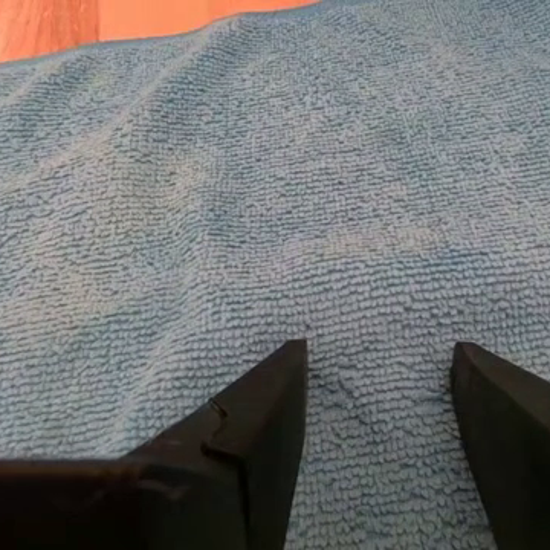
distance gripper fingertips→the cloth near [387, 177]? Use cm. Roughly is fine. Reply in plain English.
From the fingertips, the distance to the cloth comes to 5 centimeters.
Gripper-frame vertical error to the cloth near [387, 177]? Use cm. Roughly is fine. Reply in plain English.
The up/down offset of the cloth near [387, 177] from the tool axis, in the end effector's frame, is 3 centimeters up.
